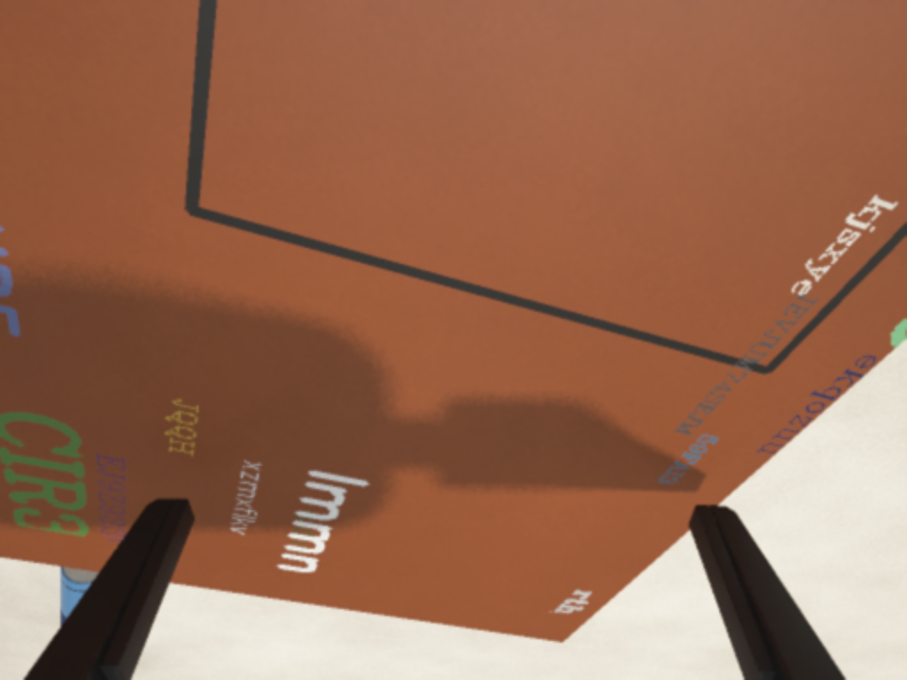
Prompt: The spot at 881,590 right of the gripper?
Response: yes

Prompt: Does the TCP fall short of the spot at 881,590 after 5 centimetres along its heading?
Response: no

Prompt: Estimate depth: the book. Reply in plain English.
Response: Approximately 7.9 centimetres.

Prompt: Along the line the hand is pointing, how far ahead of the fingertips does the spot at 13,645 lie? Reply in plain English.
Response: 3.4 centimetres along the approach axis.

